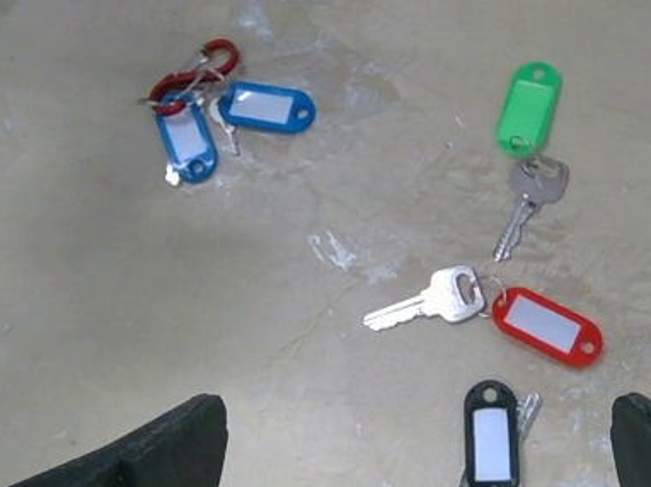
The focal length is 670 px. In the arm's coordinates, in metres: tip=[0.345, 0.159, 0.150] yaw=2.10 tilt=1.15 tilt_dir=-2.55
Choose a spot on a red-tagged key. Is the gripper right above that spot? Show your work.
Red-tagged key: at (525, 315)
Going straight down, the gripper lands at: (468, 454)
Offset right in the picture: about 0.026 m
Offset up in the picture: about 0.057 m
Picture right, in the arm's axes = (cos(yaw), sin(yaw)) = (cos(2.10), sin(2.10)) = (-0.505, 0.863)
Picture up, in the arm's axes = (-sin(yaw), cos(yaw)) = (-0.863, -0.505)
Move = offset right * picture right + offset up * picture up = 0.026 * (-0.505, 0.863) + 0.057 * (-0.863, -0.505) = (-0.062, -0.006) m
Goal = tip + move = (0.345, 0.159) + (-0.062, -0.006) = (0.283, 0.153) m
Distance to move = sqrt((-0.062)^2 + (-0.006)^2) = 0.062 m
Lined up (within 0.02 m)? 0.062 >= 0.02, so no
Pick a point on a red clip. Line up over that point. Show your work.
Red clip: at (184, 80)
Going straight down, the gripper lands at: (468, 454)
Offset right in the picture: about -0.134 m
Offset up in the picture: about 0.183 m
Picture right, in the arm's axes = (cos(yaw), sin(yaw)) = (cos(2.10), sin(2.10)) = (-0.505, 0.863)
Picture up, in the arm's axes = (-sin(yaw), cos(yaw)) = (-0.863, -0.505)
Move = offset right * picture right + offset up * picture up = -0.134 * (-0.505, 0.863) + 0.183 * (-0.863, -0.505) = (-0.090, -0.208) m
Goal = tip + move = (0.345, 0.159) + (-0.090, -0.208) = (0.255, -0.049) m
Distance to move = sqrt((-0.090)^2 + (-0.208)^2) = 0.227 m
Already lined up (within 0.02 m)? 0.227 >= 0.02, so no
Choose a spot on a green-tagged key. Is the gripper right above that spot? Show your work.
Green-tagged key: at (537, 82)
Going straight down, the gripper lands at: (468, 454)
Offset right in the picture: about 0.037 m
Offset up in the picture: about 0.167 m
Picture right, in the arm's axes = (cos(yaw), sin(yaw)) = (cos(2.10), sin(2.10)) = (-0.505, 0.863)
Picture up, in the arm's axes = (-sin(yaw), cos(yaw)) = (-0.863, -0.505)
Move = offset right * picture right + offset up * picture up = 0.037 * (-0.505, 0.863) + 0.167 * (-0.863, -0.505) = (-0.163, -0.052) m
Goal = tip + move = (0.345, 0.159) + (-0.163, -0.052) = (0.182, 0.107) m
Distance to move = sqrt((-0.163)^2 + (-0.052)^2) = 0.171 m
Lined up (within 0.02 m)? 0.171 >= 0.02, so no
